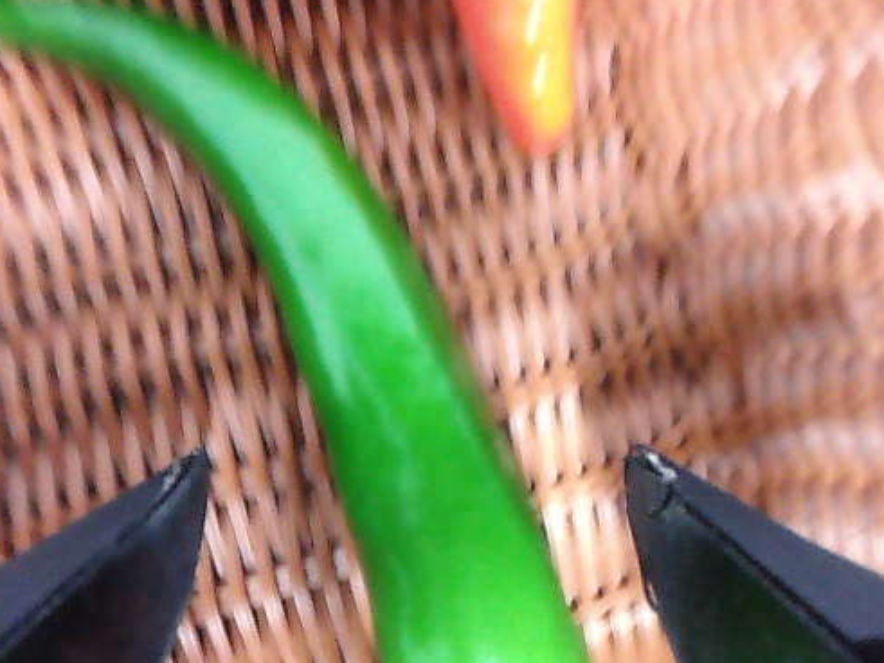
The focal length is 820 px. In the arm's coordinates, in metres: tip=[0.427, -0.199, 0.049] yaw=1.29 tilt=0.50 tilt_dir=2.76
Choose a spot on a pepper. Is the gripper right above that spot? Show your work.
Pepper: pixel (389, 399)
Where the gripper would land: (419, 476)
Error right in the image ≈ -0.006 m
Error up in the image ≈ 0.012 m
Image right, in the arm's axes = (cos(yaw), sin(yaw)) = (cos(1.29), sin(1.29)) = (0.277, 0.961)
Image up, in the arm's axes = (-sin(yaw), cos(yaw)) = (-0.961, 0.277)
Move = error right × image right + error up × image up = -0.006 × (0.277, 0.961) + 0.012 × (-0.961, 0.277) = (-0.013, -0.002) m
New position = tip + move = (0.427, -0.199) + (-0.013, -0.002) = (0.414, -0.201) m
Distance to move = √((-0.013)² + (-0.002)²) = 0.013 m
Lined up (within 0.02 m)? 0.013 < 0.02, so yes
